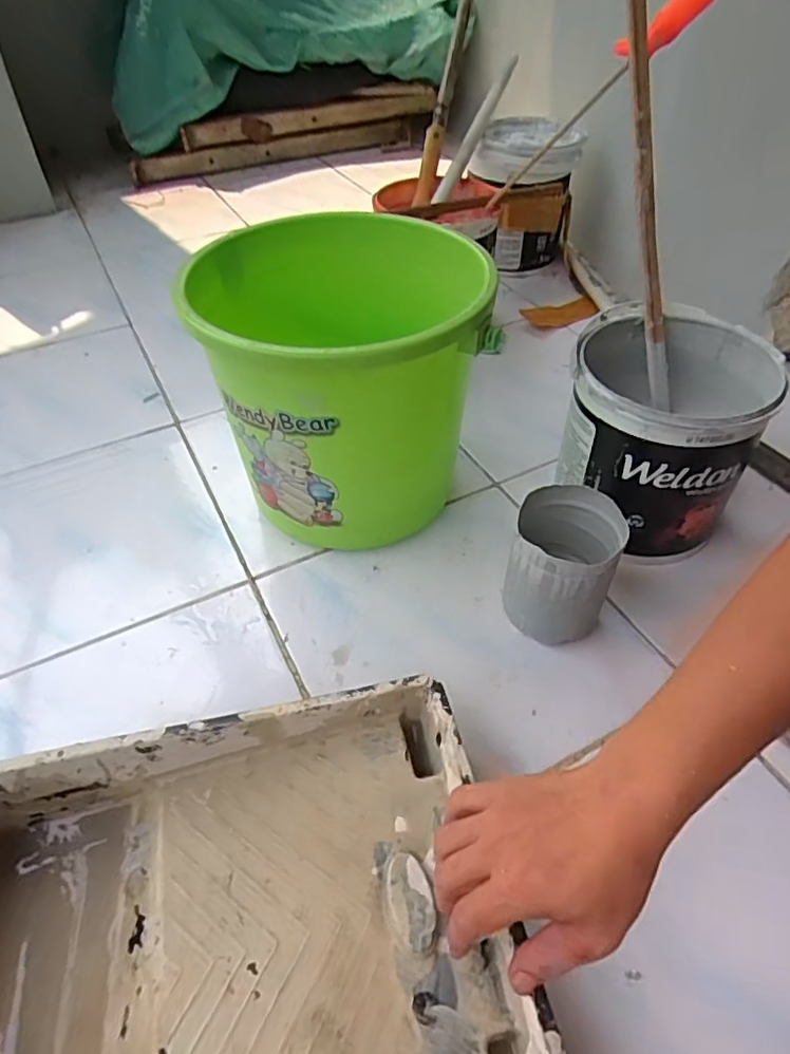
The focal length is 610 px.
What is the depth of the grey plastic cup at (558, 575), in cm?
53.4
